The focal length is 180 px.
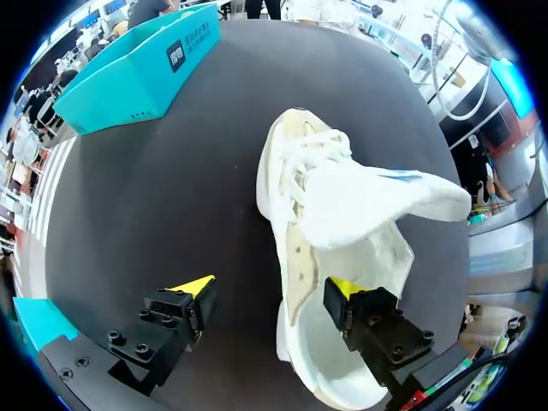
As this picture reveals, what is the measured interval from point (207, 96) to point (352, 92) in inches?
10.82

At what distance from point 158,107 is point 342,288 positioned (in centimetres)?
32.9

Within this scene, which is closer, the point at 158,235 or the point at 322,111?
the point at 158,235

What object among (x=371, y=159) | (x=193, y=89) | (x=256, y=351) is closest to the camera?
(x=256, y=351)

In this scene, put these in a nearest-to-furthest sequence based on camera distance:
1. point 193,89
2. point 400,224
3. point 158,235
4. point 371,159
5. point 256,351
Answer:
point 256,351, point 158,235, point 400,224, point 371,159, point 193,89

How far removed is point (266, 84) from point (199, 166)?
19.4 centimetres

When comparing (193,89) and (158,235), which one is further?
(193,89)

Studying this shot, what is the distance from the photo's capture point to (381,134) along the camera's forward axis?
0.828 feet

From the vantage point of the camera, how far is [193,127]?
23.1 cm

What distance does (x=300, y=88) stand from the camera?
0.268 meters

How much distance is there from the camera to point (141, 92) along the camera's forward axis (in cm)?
17.1

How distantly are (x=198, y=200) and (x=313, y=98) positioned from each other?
0.806 feet

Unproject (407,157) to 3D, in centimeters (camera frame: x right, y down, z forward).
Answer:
(23.7, -9.1, 24.4)

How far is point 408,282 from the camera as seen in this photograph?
18.7 centimetres

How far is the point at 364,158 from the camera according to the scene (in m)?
0.233

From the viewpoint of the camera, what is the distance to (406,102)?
0.984 ft

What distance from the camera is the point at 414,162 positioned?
244mm

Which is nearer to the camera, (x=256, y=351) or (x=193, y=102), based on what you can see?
(x=256, y=351)

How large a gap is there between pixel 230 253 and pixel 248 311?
6.7cm

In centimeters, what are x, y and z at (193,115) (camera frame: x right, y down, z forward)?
(-12.3, -14.8, 23.8)

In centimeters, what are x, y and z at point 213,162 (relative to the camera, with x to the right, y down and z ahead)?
(-7.4, -6.0, 21.6)

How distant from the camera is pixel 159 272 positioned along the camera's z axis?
174 millimetres
